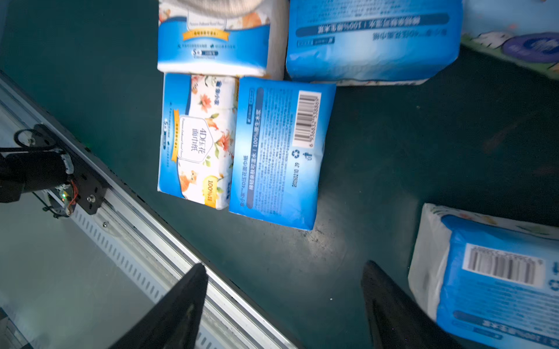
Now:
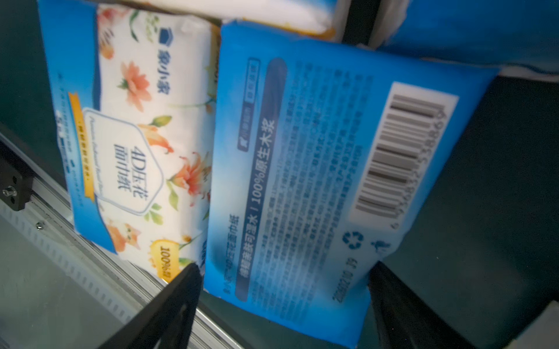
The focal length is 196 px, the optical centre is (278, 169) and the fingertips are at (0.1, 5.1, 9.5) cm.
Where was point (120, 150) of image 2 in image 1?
[194, 131]
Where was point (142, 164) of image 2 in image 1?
[204, 136]
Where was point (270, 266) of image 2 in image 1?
[263, 179]
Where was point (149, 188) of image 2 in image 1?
[206, 148]
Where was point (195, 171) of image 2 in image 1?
[227, 139]
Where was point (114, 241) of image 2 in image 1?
[182, 186]
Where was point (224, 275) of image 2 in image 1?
[240, 193]
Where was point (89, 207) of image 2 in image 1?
[172, 166]
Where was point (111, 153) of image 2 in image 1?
[190, 133]
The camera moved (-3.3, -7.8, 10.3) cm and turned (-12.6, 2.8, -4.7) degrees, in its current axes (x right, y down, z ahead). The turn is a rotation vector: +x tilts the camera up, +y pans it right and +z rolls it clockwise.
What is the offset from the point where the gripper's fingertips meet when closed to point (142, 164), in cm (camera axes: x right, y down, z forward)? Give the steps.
Match in image 1: (204, 136)
Lens distortion: small, but non-square pixels can throw off triangulation
Depth by eye: about 8.9 cm
Right of the camera = (x - centre x) * depth / focal length = (142 - 278) * 8.9 / 196 = -6.2 cm
Down from the camera = (y - centre y) * depth / focal length = (164 - 169) * 8.9 / 196 = -0.2 cm
From the fingertips = (right, down, depth) - fingertips = (-6.2, -0.2, 8.9) - (0.1, 5.1, 9.5) = (-6.3, -5.3, -0.6) cm
Between the fingers? no
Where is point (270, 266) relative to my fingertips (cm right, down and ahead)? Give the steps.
Match in image 1: (263, 179)
Lens distortion: small
With the camera's turn undone = (263, 179) rotated by (12.6, -2.8, 4.7) degrees = (254, 134)
Shift in y = 134 - 266 = -132 px
Pixels from centre = 134 - 169 = -35 px
Depth = (focal length * move down - pixels from centre * move ahead) / shift = (196 * (-7.8) - (-35) * 10.3) / (-132) = (-1528.8 - (-360.5)) / (-132) = -1168.3 / (-132) = 8.9 cm
Right of the camera: about -0.3 cm
Down from the camera: about 4.1 cm
From the fingertips = (right, down, depth) - fingertips = (-0.3, 4.1, 8.9) - (0.1, 5.1, 9.5) = (-0.4, -1.0, -0.6) cm
Between the fingers? maybe
